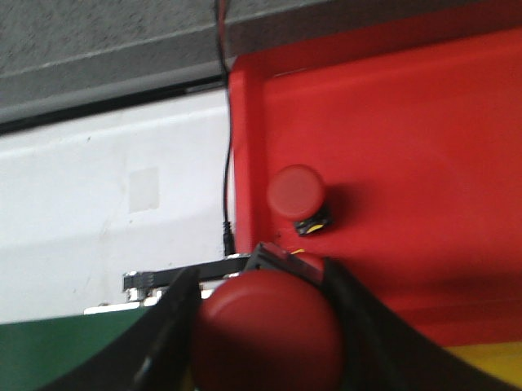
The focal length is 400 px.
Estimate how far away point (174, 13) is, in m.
0.304
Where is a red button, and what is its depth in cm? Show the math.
Pixel: (296, 189)
Edges: (276, 212), (316, 172)
Apparent span = sqrt((316 - 276)**2 + (212 - 172)**2) = 57 px
True span ~ 3.6 cm
Depth = focal length * true span / apparent span = 400 * 3.6 / 57 = 25.3 cm
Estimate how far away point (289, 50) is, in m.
0.335
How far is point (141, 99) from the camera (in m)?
0.406
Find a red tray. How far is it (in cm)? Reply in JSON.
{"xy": [410, 133], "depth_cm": 32.5}
